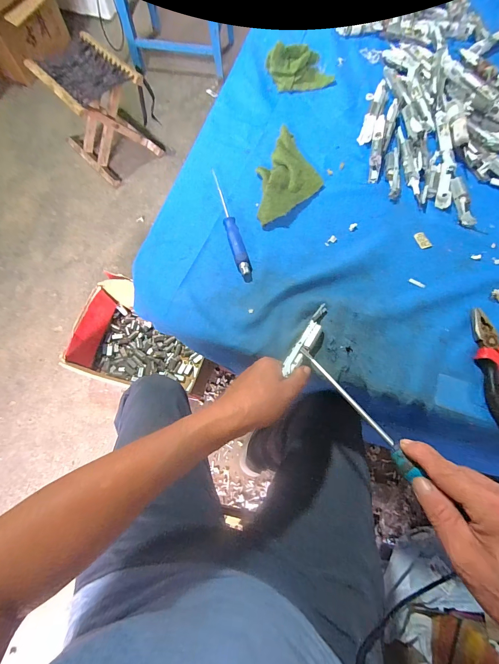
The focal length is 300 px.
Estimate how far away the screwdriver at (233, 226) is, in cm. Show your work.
Opposite edges: (213, 171), (248, 282)
Physical size across the line of sight ~ 17.0 cm
Size in pixels = sqrt((248 - 213)**2 + (282 - 171)**2) = 116 px
Depth = focal length * physical size / size in pixels = 300 * 17.0 / 116 = 44.0 cm
